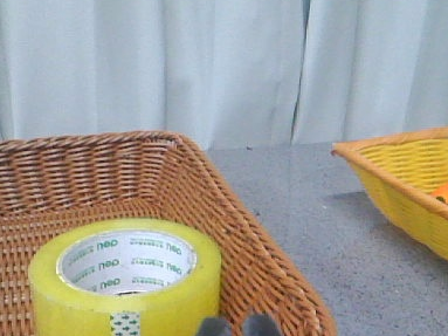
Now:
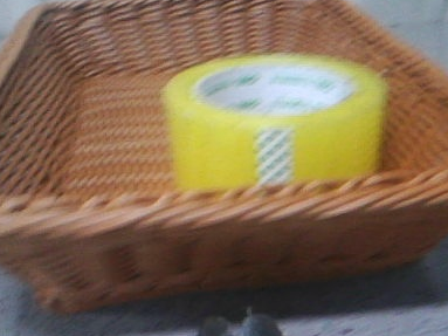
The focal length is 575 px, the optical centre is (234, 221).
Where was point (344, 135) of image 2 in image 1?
[185, 311]
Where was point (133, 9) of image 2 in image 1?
[7, 154]
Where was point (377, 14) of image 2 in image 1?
[234, 138]
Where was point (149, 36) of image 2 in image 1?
[20, 178]
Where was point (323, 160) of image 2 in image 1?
[169, 334]
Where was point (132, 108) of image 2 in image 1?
[2, 255]
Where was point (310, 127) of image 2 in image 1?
[156, 309]
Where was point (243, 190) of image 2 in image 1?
out of view
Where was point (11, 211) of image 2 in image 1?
out of view
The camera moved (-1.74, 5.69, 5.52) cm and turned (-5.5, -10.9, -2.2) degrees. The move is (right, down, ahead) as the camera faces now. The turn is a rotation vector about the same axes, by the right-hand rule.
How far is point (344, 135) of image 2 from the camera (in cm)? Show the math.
Match in image 1: (185, 311)
Lens distortion: small
Without the rotation = (185, 311) rotated by (5.5, 10.9, 2.2) degrees = (292, 255)
Disparity in y = 255 − 135 = 120 px
Pixels from centre = 255 − 221 = 34 px
Depth = (focal length × move down − pixels from centre × move ahead) ÷ disparity = (575 × 5.69 − 34 × 5.52) ÷ 120 = (3271.75 − 187.68) ÷ 120 = 3084.07 ÷ 120 = 25.7 cm
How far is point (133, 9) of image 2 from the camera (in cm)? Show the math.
Match in image 1: (7, 154)
Lens distortion: small
Without the rotation = (7, 154) rotated by (5.5, 10.9, 2.2) degrees = (127, 96)
Disparity in y = 96 − 9 = 87 px
Pixels from centre = 96 − 221 = -125 px
Depth = (focal length × move down − pixels from centre × move ahead) ÷ disparity = (575 × 5.69 − (-125) × 5.52) ÷ 87 = (3271.75 − (-690)) ÷ 87 = 3961.75 ÷ 87 = 45.5 cm
